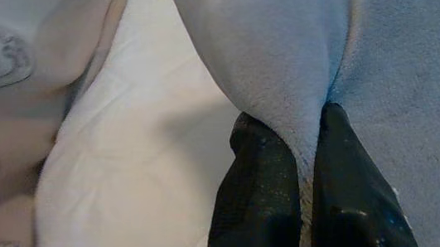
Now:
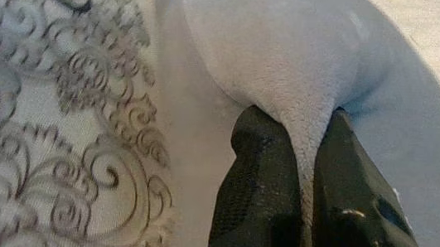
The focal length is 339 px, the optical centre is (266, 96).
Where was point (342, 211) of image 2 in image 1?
on the gripper
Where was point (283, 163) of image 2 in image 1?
on the gripper
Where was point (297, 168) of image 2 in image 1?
on the gripper
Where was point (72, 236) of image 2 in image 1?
out of view
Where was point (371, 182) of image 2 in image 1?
on the gripper
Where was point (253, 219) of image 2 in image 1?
on the gripper
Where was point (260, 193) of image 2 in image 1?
on the gripper
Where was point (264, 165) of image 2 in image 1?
on the gripper
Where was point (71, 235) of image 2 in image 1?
out of view
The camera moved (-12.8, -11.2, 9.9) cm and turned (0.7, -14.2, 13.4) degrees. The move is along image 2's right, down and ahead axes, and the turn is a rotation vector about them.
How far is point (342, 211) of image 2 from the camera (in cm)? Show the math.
In image 1: it moves with the camera, so can't triangulate
Estimated depth ≈ 5.9 cm
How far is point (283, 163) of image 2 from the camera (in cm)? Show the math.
In image 1: it moves with the camera, so can't triangulate
Estimated depth ≈ 6.8 cm
